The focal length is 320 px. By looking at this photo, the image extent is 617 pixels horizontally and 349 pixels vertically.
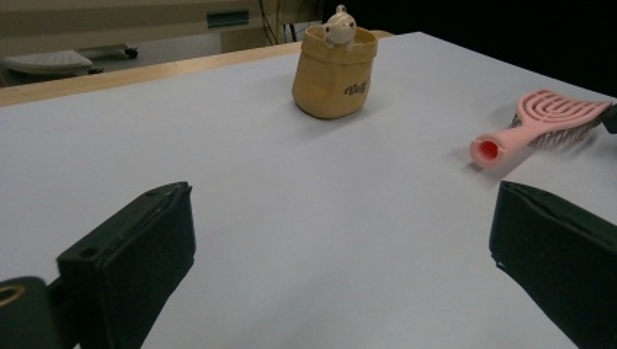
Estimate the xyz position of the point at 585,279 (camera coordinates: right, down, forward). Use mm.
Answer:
(56, 21, 64)

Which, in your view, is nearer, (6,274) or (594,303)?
(594,303)

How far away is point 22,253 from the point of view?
0.18 metres

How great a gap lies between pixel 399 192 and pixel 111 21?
1.37 m

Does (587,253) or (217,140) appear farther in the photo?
(217,140)

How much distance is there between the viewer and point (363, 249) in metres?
0.21

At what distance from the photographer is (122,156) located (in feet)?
0.83

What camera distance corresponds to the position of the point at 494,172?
293mm

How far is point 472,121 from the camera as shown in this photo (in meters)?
0.37

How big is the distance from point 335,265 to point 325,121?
17.8cm

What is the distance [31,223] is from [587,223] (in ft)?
0.87

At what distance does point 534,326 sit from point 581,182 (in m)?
0.19

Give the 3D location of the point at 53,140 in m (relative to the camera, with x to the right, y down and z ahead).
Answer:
(-0.214, -0.029, 0.261)

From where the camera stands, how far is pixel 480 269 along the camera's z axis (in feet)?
0.67

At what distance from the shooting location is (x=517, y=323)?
0.18 m

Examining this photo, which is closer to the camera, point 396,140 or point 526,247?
point 526,247

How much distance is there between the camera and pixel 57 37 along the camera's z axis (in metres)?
1.11

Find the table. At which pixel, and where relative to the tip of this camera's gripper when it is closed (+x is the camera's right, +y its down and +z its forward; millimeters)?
[290, 192], offset (-24, 6, 129)
